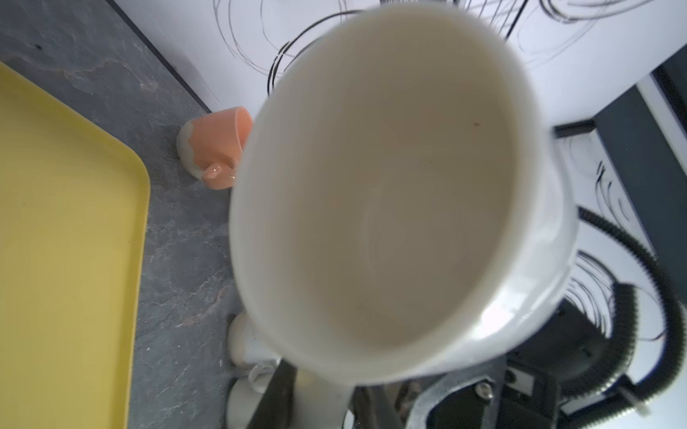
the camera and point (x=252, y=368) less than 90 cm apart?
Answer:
Yes.
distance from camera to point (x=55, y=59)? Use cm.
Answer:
21.6 cm.
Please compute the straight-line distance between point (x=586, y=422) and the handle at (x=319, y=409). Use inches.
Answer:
8.2 in.
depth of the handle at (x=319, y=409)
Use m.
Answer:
0.073 m.
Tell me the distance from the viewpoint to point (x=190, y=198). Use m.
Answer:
0.374 m.
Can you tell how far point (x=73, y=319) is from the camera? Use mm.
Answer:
198 mm.
